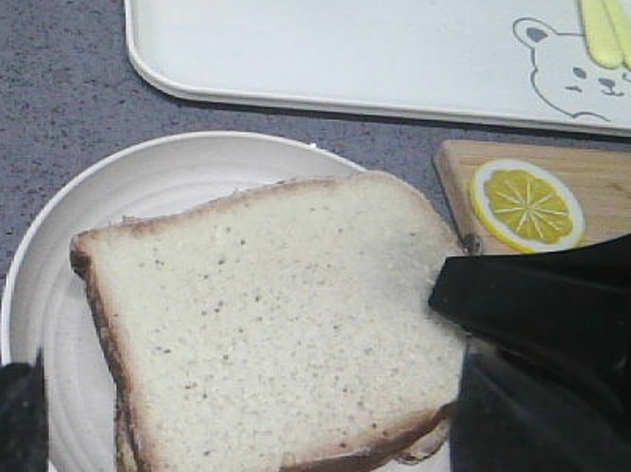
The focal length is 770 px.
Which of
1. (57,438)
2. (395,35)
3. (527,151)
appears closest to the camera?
(57,438)

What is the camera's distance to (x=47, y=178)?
0.335 metres

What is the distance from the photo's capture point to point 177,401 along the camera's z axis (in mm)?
248

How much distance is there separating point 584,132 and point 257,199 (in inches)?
10.20

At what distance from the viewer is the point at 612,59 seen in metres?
0.526

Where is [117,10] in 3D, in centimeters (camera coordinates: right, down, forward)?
(-10.9, -12.5, 41.8)

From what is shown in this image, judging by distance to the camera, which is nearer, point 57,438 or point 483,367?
point 483,367

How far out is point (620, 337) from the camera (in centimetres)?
23.2

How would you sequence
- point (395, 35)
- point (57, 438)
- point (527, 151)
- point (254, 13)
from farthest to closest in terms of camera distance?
point (395, 35) > point (254, 13) > point (527, 151) > point (57, 438)

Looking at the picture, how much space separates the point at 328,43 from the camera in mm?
456

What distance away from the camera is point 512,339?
25.8cm

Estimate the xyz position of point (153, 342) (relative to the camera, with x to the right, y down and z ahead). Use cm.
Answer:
(-5.5, 3.6, 25.8)

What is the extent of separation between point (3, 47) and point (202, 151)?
0.402ft

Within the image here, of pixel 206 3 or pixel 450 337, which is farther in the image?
pixel 206 3

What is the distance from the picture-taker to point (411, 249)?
0.302 metres

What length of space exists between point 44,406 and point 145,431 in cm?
14.5

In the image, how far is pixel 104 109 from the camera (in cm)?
37.1

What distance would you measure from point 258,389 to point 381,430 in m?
0.043

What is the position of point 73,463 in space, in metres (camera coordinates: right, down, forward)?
(-0.081, 0.076, 0.254)

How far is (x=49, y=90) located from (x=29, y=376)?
0.978ft

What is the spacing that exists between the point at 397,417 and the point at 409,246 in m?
0.069

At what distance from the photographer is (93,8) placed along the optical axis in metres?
0.413
